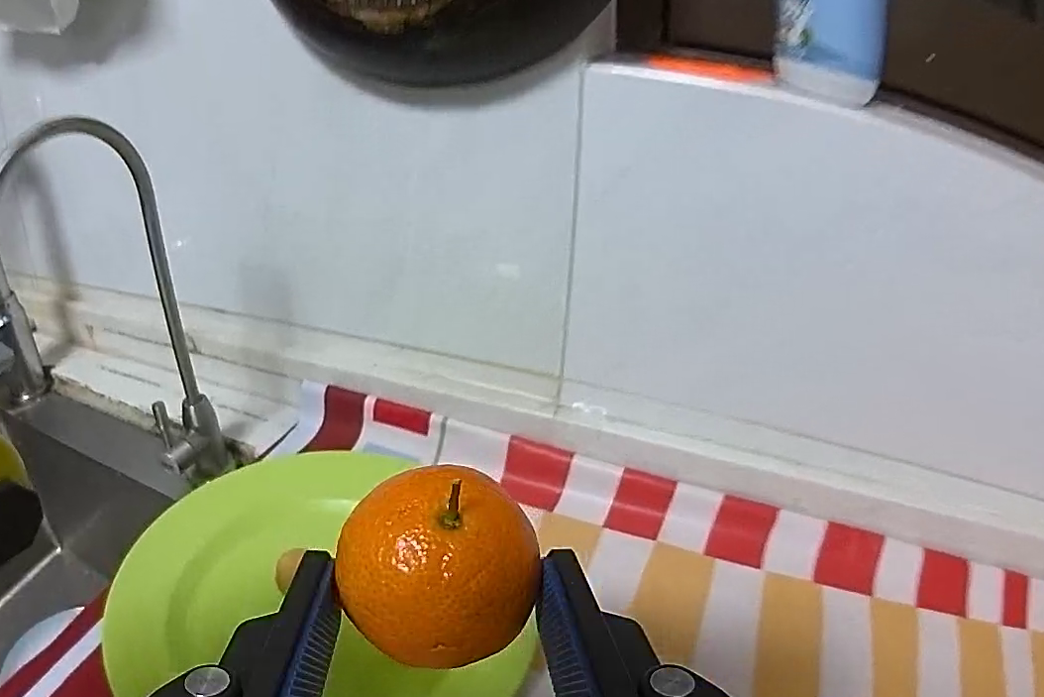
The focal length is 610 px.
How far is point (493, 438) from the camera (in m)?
0.382
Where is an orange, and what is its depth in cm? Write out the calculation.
Location: (437, 554)
Edges: (335, 567), (539, 567)
Apparent span = 539 - 335 = 204 px
Physical span: about 4.0 cm
Distance from the camera = focal length * physical span / apparent span = 610 * 4.0 / 204 = 12.0 cm
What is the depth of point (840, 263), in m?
0.256
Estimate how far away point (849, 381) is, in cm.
28.3
